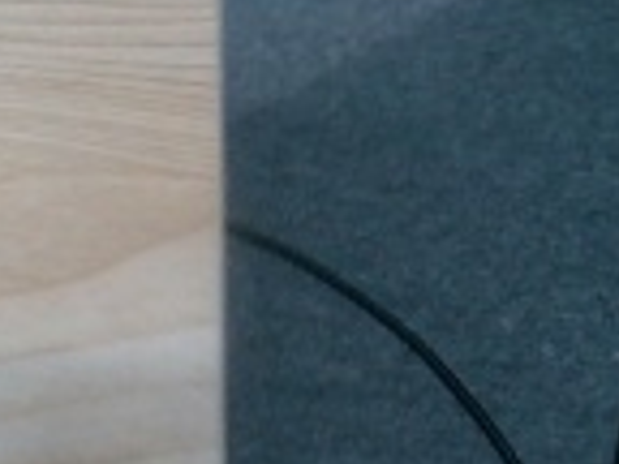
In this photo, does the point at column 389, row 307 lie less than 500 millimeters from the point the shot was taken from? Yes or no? no
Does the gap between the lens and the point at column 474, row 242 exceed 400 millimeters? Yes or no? yes
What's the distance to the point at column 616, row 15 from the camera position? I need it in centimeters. 123.8 centimeters
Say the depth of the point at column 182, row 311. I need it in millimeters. 143 millimeters
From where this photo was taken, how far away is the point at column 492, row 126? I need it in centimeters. 108.0 centimeters
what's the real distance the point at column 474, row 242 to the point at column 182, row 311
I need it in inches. 33.3 inches
